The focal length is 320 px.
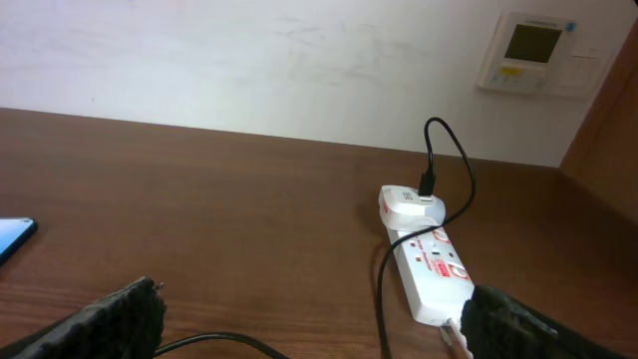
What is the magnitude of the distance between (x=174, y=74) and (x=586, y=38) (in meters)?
0.702

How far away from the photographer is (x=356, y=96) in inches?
23.10

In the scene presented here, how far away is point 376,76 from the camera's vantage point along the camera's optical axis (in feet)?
1.867

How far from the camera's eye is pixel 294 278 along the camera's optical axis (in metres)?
0.321

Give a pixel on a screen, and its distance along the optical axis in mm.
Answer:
[533,52], 546 mm

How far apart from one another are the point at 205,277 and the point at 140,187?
0.188 metres

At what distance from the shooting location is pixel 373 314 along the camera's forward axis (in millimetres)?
295

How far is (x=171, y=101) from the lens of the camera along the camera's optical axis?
0.582 metres

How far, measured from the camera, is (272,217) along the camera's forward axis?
0.400 meters

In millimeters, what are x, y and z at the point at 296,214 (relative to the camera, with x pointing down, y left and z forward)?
(46, 25, 413)

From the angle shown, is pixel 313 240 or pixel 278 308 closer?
pixel 278 308

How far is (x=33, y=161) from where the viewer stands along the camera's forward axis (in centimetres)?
44.6

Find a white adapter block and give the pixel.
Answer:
[409,205]

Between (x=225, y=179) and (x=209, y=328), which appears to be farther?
(x=225, y=179)

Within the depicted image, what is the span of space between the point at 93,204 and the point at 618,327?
57.8cm

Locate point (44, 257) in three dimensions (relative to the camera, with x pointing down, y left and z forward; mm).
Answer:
(75, 257, 303)

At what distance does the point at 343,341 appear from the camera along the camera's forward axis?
0.268m

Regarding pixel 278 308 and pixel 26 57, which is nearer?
pixel 278 308

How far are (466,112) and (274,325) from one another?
52.3 centimetres
